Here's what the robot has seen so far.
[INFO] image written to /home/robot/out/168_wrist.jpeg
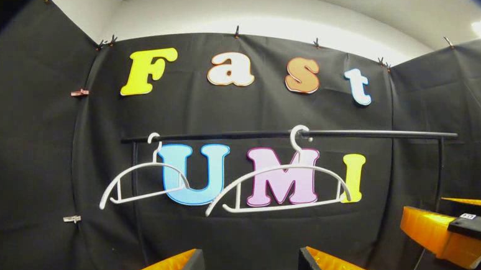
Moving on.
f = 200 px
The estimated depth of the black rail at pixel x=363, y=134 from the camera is 361 millimetres.
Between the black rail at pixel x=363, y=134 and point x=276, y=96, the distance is 645 millimetres.
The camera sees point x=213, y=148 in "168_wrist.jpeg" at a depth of 868 millimetres.
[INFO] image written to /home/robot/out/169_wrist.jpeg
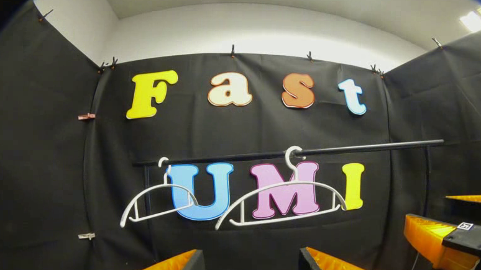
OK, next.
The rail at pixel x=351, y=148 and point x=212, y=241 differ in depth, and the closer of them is the rail at pixel x=351, y=148.
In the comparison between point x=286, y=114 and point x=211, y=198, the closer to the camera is point x=211, y=198.
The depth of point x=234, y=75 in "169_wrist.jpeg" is 1088 millimetres.
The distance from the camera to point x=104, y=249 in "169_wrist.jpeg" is 707 millimetres.
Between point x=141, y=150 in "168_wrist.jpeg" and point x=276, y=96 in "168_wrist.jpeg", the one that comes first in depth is point x=141, y=150 in "168_wrist.jpeg".
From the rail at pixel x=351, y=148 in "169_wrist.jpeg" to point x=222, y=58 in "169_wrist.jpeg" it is 989 millimetres.
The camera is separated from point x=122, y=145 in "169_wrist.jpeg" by 916 millimetres.
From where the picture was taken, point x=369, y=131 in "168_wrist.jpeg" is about 356 millimetres away.
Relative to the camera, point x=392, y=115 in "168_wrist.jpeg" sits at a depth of 1000 millimetres.
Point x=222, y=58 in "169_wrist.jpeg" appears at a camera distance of 1130 millimetres.
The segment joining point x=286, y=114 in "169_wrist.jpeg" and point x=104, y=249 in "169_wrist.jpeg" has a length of 1316 millimetres.
